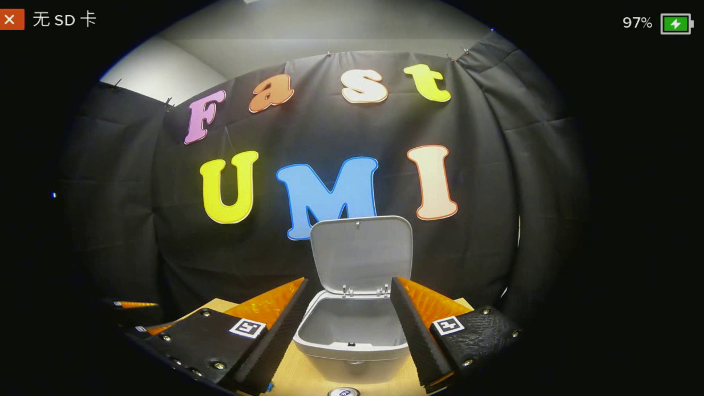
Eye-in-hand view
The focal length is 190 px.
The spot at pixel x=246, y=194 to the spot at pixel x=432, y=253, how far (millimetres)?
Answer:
Estimated: 707 millimetres.
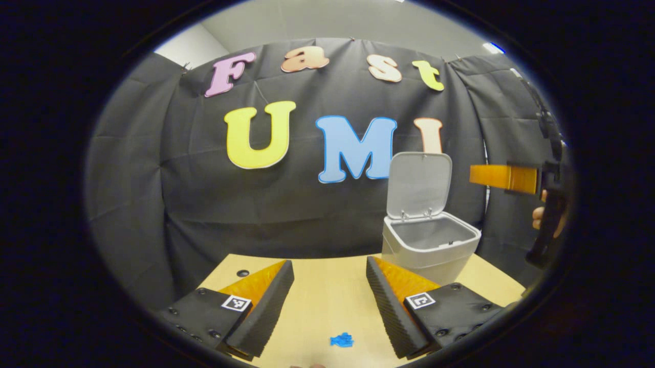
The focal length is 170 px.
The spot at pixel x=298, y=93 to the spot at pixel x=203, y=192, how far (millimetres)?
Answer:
Estimated: 729 millimetres.
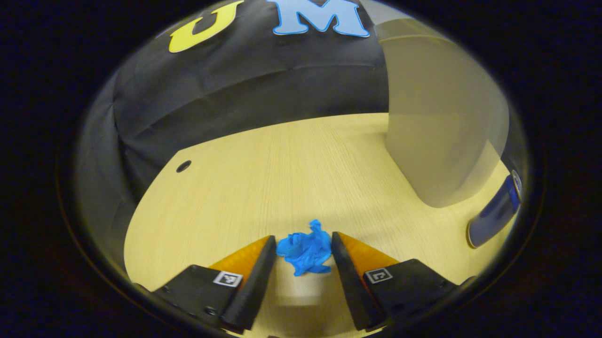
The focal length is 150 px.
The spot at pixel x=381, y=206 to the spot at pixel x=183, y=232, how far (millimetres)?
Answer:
Estimated: 299 millimetres.
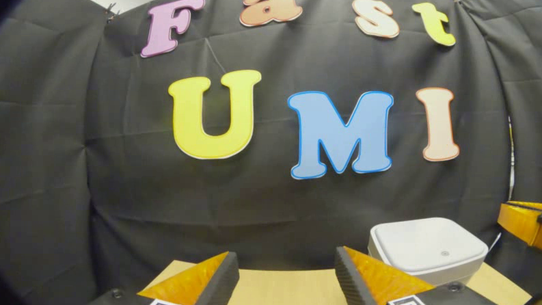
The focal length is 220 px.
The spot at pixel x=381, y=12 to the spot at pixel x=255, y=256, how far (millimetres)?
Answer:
Estimated: 1338 millimetres.
